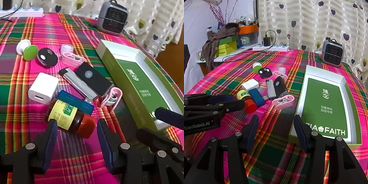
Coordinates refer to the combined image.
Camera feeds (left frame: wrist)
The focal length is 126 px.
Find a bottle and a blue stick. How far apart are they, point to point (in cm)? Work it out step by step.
Bottle: at (70, 118), depth ≈ 13.3 cm
Blue stick: at (76, 102), depth ≈ 16.8 cm
Offset in the image plane ≈ 1.6 cm
Depth offset = 16.8 - 13.3 = 3.5 cm
Straight-line distance = sqrt(offset in the image plane^2 + depth offset^2) = sqrt(1.6^2 + 3.5^2) = 3.8 cm
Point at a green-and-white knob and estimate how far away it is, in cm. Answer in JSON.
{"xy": [26, 50], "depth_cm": 20.2}
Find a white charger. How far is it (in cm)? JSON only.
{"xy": [43, 88], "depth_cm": 16.4}
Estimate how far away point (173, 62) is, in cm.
84.3
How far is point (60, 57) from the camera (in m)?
0.258
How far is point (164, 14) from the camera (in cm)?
66.9
